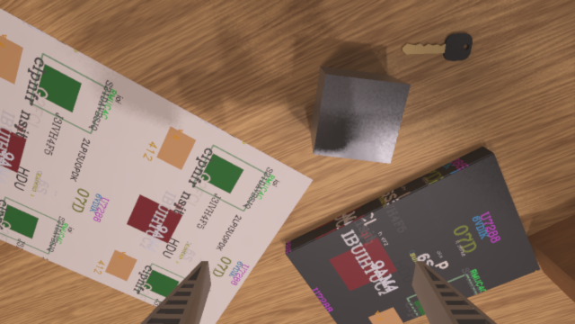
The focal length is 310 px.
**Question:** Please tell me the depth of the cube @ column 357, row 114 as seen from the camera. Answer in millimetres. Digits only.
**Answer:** 197

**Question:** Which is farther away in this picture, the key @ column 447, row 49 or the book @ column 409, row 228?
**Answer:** book

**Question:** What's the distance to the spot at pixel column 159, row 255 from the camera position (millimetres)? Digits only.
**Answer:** 307

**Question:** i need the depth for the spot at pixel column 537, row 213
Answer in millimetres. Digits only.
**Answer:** 278

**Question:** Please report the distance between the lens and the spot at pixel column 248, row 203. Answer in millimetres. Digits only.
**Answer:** 282

